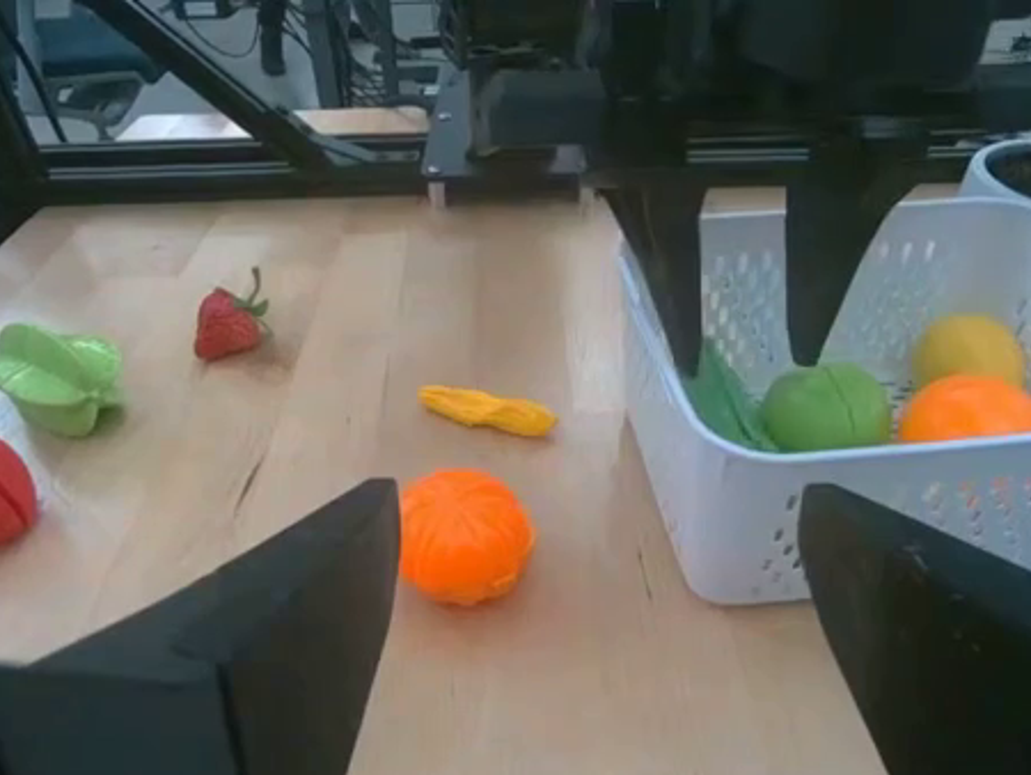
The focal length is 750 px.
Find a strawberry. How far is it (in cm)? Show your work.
Position in the image: (230, 317)
Edge pixels: (199, 325), (267, 304)
Span in the image = √((267 - 199)² + (325 - 304)²) = 71 px
True span ≈ 3.5 cm
Distance from the camera = focal length · true span / span in the image = 750 · 3.5 / 71 = 37.0 cm
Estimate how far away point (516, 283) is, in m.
0.451
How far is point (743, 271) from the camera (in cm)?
33.5
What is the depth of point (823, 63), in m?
0.197
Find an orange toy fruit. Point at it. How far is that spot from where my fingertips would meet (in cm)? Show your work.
Where the fingertips would meet: at (597, 533), depth ≈ 10.9 cm
Orange toy fruit: at (468, 535), depth ≈ 25.9 cm
Ahead = object depth - fingertip depth = 25.9 - 10.9 = 15.0 cm
Right of the fingertips ≈ -3.0 cm
Down from the fingertips ≈ 2.6 cm
Total distance = √(ahead² + right² + down²) = √(15.0² + (-3.0)² + 2.6²) = 15.5 cm
